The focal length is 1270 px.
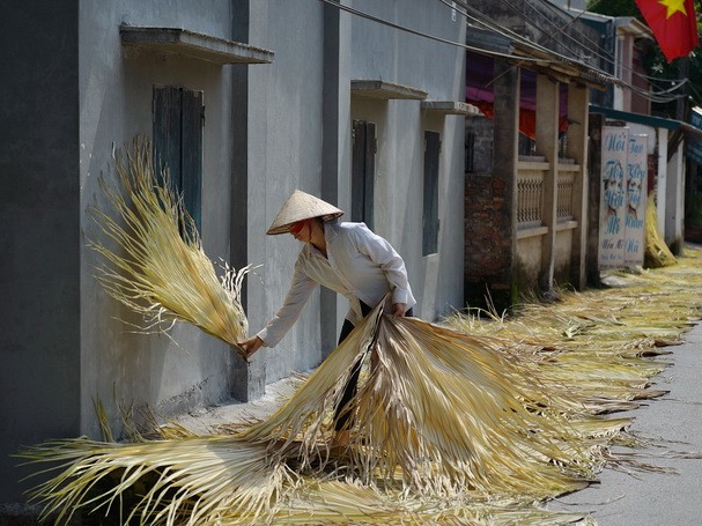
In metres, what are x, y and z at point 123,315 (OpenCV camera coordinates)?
(-1.25, 0.29, 6.97)

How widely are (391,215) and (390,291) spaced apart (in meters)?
5.09

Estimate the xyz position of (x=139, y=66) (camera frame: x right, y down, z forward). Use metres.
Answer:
(-1.21, -1.12, 7.21)

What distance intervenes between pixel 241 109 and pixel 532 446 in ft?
10.6

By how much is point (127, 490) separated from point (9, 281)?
129cm

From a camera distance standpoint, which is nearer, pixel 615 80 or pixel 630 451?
pixel 630 451

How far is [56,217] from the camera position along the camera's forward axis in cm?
644

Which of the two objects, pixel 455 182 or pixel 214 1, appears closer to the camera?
pixel 214 1

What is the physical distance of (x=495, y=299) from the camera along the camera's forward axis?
579 inches

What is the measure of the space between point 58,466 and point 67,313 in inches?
31.5

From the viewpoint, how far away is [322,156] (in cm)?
1049

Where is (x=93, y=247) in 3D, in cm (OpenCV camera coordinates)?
(-134, -8, 656)

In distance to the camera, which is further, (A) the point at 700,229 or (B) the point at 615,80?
(A) the point at 700,229

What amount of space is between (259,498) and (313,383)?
0.97 metres

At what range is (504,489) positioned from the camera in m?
6.31

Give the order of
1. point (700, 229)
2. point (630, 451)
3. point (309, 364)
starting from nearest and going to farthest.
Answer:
point (630, 451) < point (309, 364) < point (700, 229)

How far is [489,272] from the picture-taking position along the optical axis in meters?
14.8

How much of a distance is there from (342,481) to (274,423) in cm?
51

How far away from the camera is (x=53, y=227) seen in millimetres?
6442

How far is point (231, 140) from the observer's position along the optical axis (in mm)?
8628

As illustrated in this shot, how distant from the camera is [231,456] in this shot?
6225 millimetres

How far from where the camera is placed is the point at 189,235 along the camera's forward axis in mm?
7695

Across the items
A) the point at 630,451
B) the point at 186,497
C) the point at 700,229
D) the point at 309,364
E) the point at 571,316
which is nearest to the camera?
the point at 186,497
